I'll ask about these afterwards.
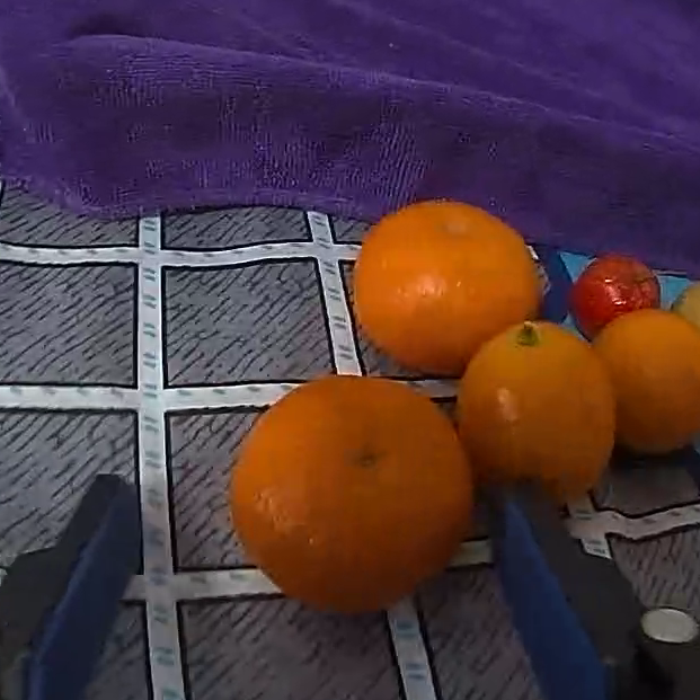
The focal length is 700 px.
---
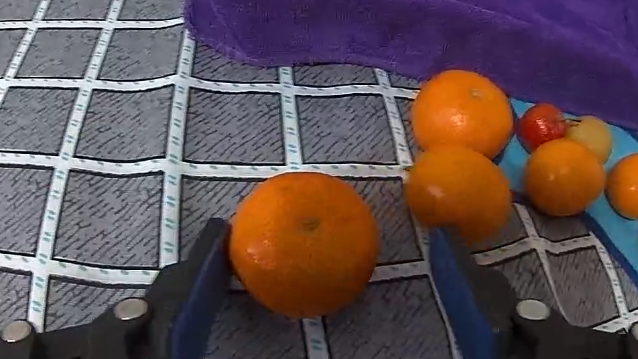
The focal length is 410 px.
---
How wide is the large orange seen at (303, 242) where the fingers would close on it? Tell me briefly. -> It measures about 3.9 cm.
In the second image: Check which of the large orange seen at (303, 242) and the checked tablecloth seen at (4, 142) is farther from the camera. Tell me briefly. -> Looks like the checked tablecloth.
